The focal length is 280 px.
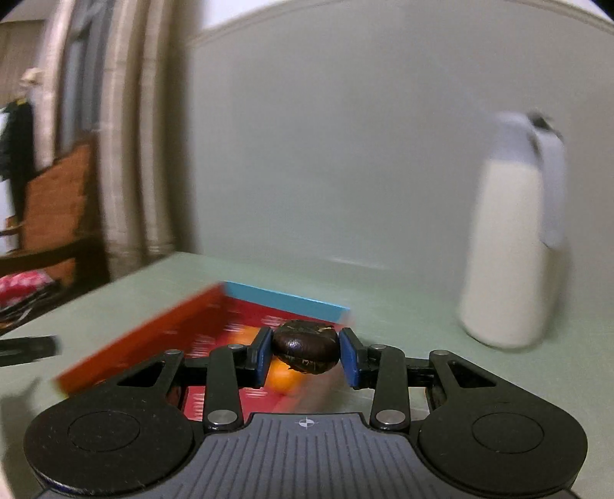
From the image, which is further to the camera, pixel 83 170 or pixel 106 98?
pixel 83 170

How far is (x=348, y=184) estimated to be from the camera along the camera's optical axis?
18.61 inches

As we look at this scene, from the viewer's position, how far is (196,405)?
22.1 cm

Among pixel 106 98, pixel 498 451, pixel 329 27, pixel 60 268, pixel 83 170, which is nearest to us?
pixel 498 451

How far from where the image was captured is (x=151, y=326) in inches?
9.89

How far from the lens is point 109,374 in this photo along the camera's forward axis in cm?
20.2

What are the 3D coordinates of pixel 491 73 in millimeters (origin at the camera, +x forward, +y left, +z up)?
(300, -286, 294)

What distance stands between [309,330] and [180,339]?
22.1 centimetres

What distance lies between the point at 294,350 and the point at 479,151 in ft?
1.363

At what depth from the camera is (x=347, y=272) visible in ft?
1.707

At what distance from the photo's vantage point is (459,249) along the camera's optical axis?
0.415 m

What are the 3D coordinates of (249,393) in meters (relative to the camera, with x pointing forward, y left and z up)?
(0.243, 0.051, -0.118)

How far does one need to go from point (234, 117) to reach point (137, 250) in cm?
38.7

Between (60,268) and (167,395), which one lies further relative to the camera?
(60,268)

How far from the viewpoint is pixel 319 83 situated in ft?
1.430

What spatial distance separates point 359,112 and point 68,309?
60.2 centimetres

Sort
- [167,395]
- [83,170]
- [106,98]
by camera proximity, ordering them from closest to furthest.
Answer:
[167,395] → [106,98] → [83,170]

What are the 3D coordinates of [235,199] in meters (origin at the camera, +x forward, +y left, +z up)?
(0.596, 0.151, 0.139)

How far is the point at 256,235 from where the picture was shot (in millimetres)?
596

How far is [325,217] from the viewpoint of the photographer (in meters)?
0.511

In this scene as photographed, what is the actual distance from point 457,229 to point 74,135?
5.562 feet

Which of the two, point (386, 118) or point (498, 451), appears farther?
point (386, 118)

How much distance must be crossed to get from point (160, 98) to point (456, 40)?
631 mm
